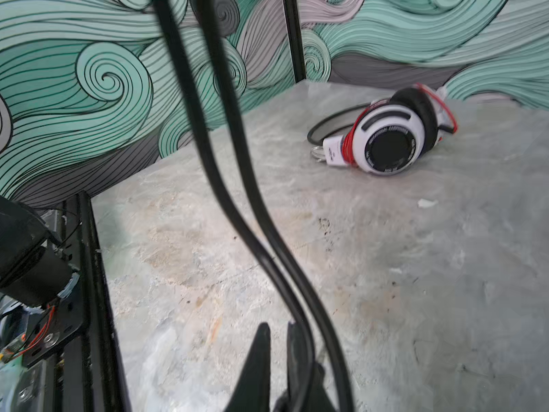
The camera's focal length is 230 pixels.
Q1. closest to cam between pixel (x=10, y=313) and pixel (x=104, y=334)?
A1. Pixel (x=104, y=334)

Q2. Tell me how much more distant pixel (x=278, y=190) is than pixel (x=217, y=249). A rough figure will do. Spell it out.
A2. Six centimetres

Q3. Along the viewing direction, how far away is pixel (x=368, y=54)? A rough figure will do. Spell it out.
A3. Sixty-one centimetres

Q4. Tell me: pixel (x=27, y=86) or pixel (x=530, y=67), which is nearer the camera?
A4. Pixel (x=530, y=67)

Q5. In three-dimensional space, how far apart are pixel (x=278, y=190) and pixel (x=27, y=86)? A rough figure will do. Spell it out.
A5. Fifty-four centimetres

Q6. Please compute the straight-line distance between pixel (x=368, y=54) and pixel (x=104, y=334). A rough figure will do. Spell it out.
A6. Seventy-seven centimetres

